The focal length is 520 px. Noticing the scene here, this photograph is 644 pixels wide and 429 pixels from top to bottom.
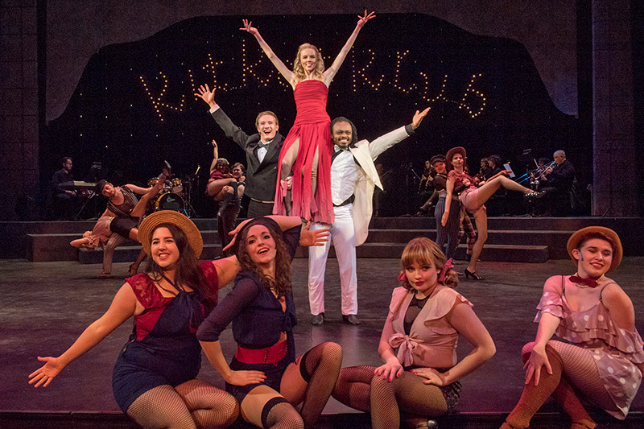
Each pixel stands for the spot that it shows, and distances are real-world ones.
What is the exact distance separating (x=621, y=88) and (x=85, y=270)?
9702 millimetres

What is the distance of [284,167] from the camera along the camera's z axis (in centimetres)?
377

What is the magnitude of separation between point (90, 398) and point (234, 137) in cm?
220

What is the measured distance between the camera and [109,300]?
15.1 ft

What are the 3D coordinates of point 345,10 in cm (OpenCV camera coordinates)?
(47, -407, 1038)

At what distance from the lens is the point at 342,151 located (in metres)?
3.76

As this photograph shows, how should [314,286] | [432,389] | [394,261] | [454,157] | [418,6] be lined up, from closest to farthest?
[432,389], [314,286], [454,157], [394,261], [418,6]

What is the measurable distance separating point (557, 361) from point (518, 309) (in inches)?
84.5

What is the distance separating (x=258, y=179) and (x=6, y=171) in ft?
27.3

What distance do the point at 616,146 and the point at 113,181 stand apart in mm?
10015

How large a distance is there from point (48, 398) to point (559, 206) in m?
9.24

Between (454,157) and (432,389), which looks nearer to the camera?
(432,389)

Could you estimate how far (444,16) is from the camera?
33.6 ft

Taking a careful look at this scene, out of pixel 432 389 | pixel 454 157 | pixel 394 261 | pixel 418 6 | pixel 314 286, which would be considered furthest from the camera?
pixel 418 6

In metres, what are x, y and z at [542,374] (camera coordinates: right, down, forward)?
(0.85, 0.62, 2.01)

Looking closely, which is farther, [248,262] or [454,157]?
[454,157]

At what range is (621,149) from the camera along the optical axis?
9805mm

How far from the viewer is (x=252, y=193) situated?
3947 mm

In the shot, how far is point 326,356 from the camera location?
200 centimetres

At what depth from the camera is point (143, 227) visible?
211 centimetres

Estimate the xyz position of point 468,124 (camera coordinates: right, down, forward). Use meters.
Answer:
(3.13, -1.92, 11.12)

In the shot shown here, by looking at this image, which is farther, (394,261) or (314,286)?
(394,261)

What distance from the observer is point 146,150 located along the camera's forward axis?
11602 mm
